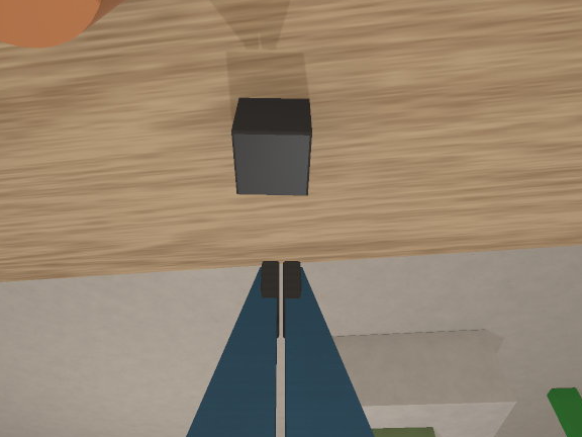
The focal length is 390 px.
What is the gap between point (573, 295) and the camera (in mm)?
1452

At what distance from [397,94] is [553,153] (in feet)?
0.259

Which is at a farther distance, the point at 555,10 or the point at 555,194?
the point at 555,194

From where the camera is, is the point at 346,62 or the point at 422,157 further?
the point at 422,157

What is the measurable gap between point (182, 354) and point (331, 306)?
0.758 meters

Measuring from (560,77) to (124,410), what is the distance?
100.25 inches

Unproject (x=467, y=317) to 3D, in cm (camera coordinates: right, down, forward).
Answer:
(69.7, 38.9, 154.6)

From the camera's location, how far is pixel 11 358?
5.873 ft

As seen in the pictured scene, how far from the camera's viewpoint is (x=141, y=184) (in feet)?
0.609

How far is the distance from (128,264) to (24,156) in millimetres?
80

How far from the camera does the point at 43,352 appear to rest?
1.751m

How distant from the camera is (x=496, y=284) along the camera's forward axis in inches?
55.54

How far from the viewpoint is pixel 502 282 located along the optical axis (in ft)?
4.603

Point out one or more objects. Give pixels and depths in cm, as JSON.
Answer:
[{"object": "block", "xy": [272, 146], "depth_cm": 13.9}]

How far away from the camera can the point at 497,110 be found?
161mm

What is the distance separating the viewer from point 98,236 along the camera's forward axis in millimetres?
209

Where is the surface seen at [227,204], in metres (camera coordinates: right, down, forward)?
(-0.032, -0.007, 0.194)
